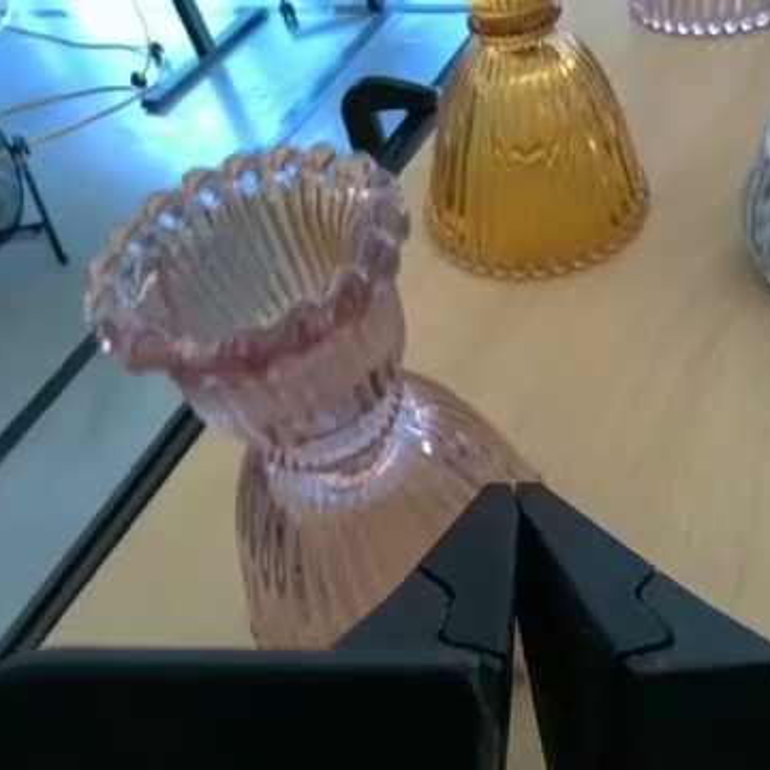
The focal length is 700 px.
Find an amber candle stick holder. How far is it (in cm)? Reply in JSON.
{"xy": [535, 210], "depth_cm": 19.2}
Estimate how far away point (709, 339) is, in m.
0.171
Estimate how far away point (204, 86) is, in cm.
259.9
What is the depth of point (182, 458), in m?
0.179
